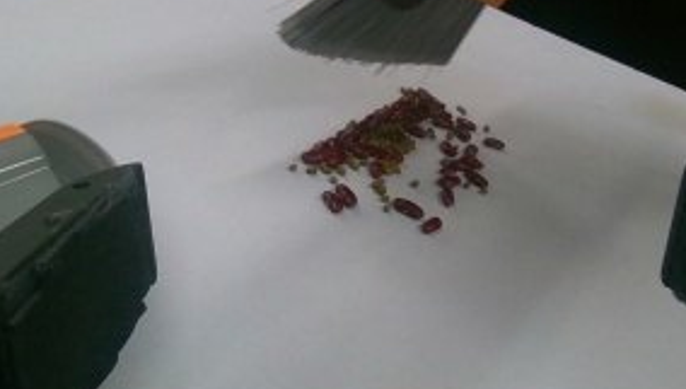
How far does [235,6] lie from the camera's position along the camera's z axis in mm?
455

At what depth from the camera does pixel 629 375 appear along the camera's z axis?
22.9 cm

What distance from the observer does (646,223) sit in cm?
33.1

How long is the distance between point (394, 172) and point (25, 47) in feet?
0.79

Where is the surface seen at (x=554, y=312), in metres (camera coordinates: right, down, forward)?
(0.100, 0.056, 0.249)

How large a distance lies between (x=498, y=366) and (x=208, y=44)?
29.5cm

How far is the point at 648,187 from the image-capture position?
36.7cm

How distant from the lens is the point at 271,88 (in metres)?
0.35

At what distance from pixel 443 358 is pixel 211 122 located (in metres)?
0.19

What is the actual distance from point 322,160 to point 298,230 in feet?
0.20

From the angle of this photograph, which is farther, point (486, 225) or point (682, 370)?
point (486, 225)

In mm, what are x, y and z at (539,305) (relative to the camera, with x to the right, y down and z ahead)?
(94, 53, 251)

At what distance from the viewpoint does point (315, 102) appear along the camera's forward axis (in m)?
0.35

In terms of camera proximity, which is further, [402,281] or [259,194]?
[259,194]

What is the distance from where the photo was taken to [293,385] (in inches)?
7.48

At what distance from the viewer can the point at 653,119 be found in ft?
1.55

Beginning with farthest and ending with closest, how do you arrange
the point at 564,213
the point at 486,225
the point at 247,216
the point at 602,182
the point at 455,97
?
the point at 455,97 > the point at 602,182 > the point at 564,213 > the point at 486,225 > the point at 247,216
